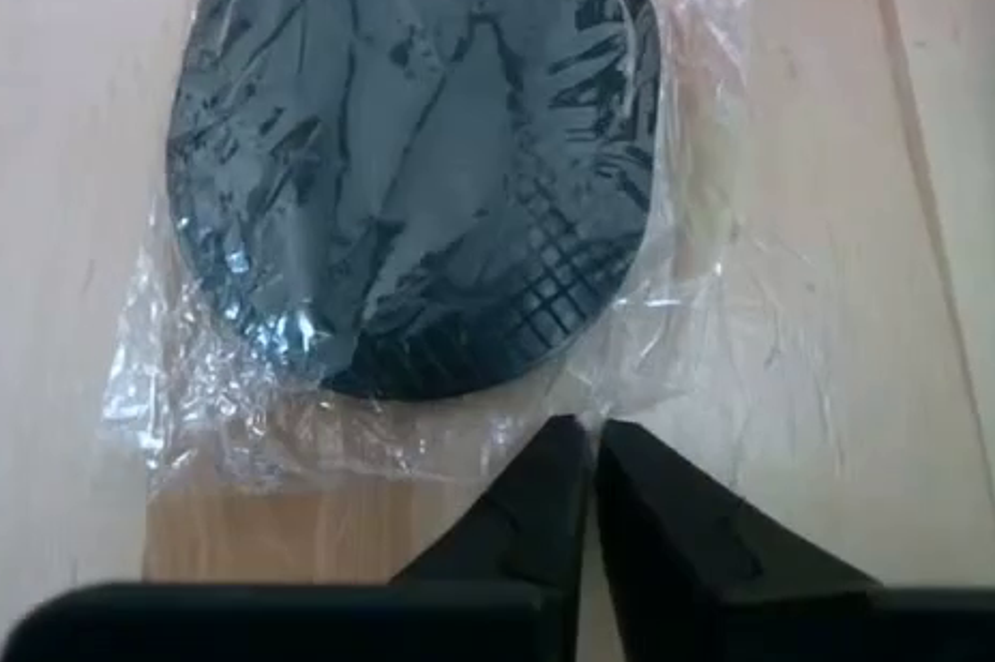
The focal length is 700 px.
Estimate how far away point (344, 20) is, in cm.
11.1
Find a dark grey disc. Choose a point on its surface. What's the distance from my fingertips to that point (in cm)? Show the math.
Where the fingertips would meet: at (590, 441), depth: about 10.9 cm
Dark grey disc: at (410, 140), depth: about 10.7 cm
Forward = object depth - fingertip depth = 10.7 - 10.9 = -0.2 cm
Right of the fingertips: about -2.8 cm
Down from the fingertips: about -4.7 cm
Distance = sqrt(forward^2 + right^2 + down^2) = sqrt((-0.2)^2 + (-2.8)^2 + (-4.7)^2) = 5.5 cm
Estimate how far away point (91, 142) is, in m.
0.109
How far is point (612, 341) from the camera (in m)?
0.110
